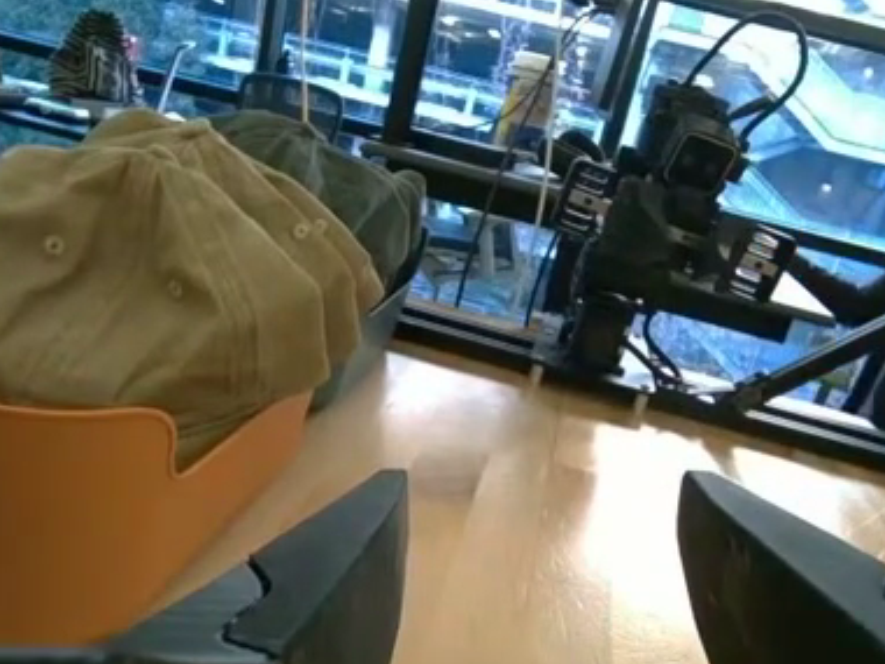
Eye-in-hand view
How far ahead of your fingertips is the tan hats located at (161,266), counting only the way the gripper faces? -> 210 millimetres or so.
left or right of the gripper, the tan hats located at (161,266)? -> Left, judging by the image.
